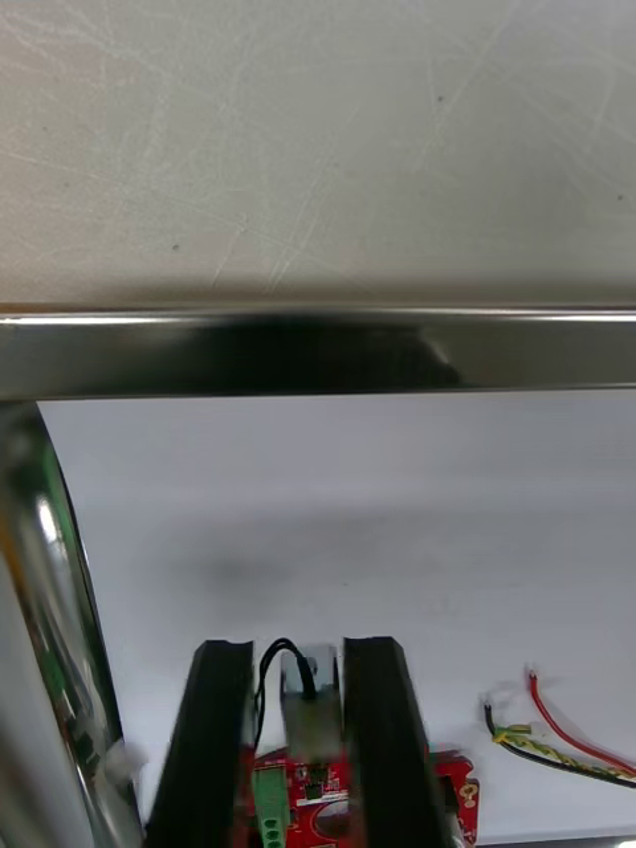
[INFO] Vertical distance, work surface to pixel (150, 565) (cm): 0.0
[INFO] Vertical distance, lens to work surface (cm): 9.4
